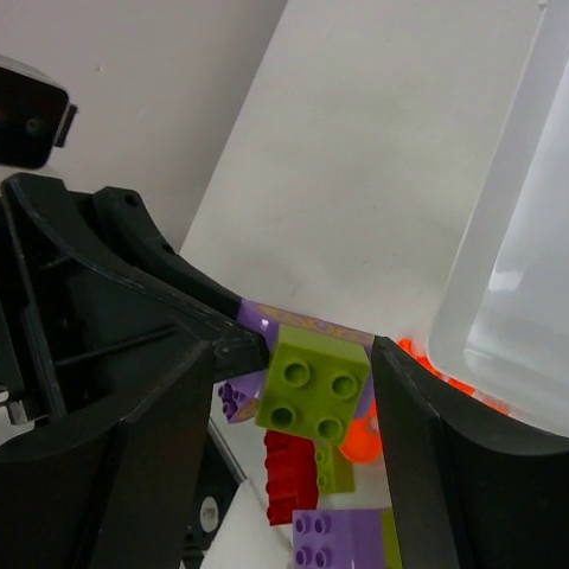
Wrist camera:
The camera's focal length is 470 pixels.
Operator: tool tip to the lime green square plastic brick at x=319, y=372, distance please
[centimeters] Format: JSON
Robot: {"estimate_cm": 1.3}
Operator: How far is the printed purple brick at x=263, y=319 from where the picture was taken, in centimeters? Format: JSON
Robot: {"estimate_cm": 17.0}
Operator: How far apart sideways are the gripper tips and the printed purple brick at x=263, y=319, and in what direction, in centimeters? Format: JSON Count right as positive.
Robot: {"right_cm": -1.1}
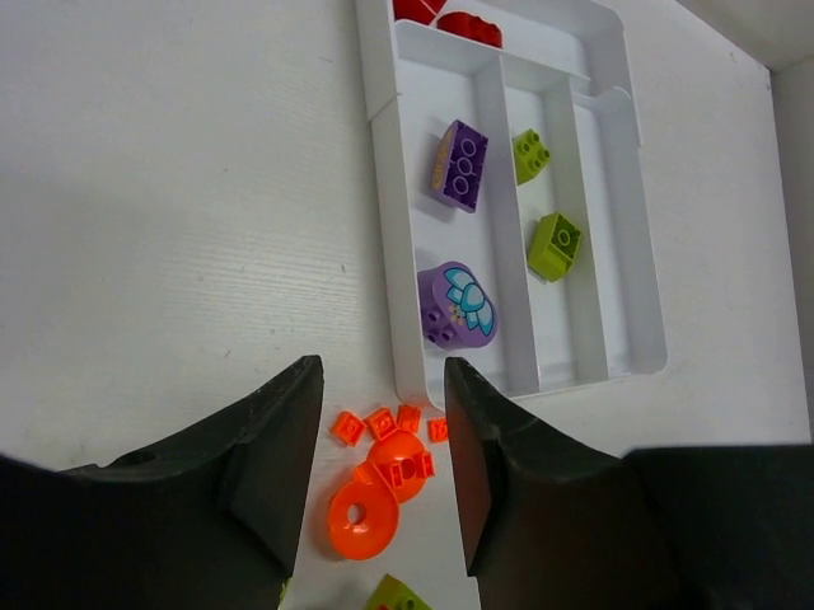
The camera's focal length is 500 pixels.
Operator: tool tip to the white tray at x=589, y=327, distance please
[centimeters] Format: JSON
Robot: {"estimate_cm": 31.0}
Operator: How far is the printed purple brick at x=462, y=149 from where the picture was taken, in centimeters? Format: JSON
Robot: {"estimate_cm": 36.2}
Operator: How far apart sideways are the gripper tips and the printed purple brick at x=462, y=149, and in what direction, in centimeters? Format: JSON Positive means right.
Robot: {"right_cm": 4.5}
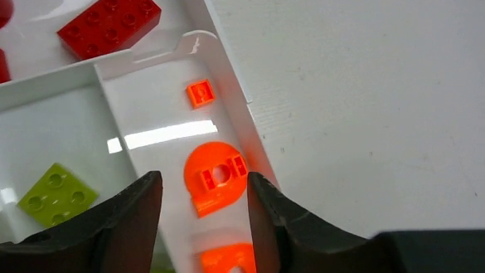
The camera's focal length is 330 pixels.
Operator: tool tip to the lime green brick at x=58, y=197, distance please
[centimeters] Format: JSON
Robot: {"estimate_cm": 9.4}
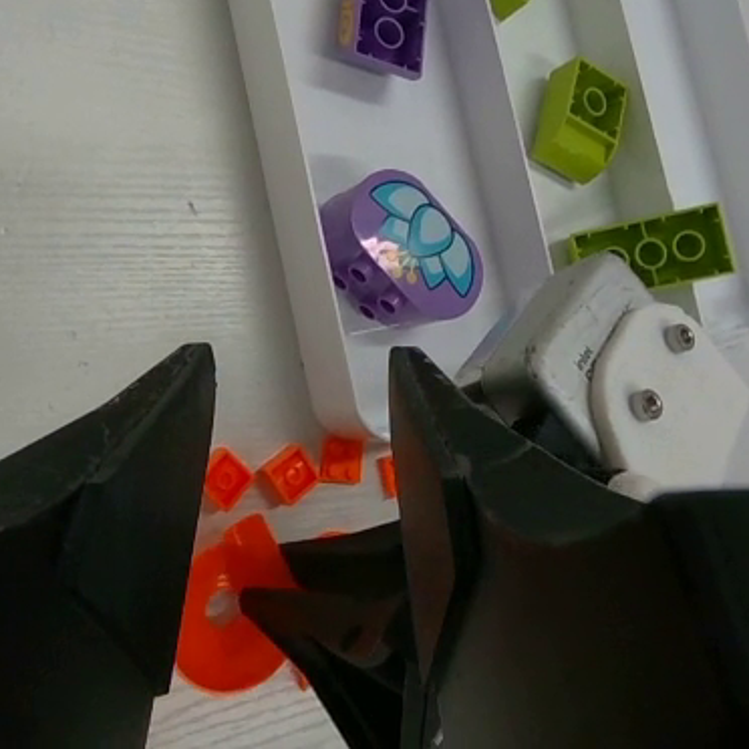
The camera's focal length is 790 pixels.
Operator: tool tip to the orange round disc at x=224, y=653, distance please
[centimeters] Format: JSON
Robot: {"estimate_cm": 15.1}
